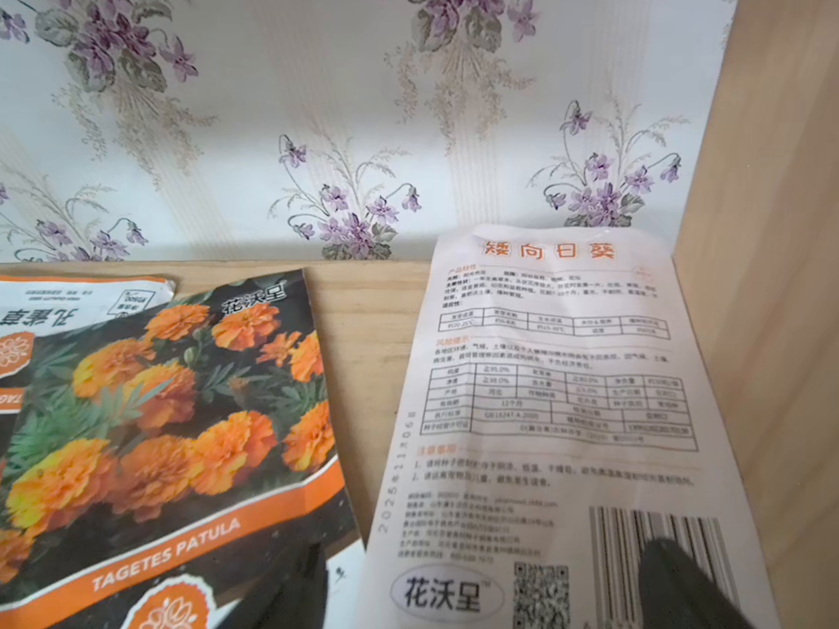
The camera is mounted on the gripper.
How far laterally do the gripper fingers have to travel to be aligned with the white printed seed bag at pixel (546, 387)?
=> Right by 26 mm
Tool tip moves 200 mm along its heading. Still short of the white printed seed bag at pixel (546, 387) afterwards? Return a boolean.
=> False
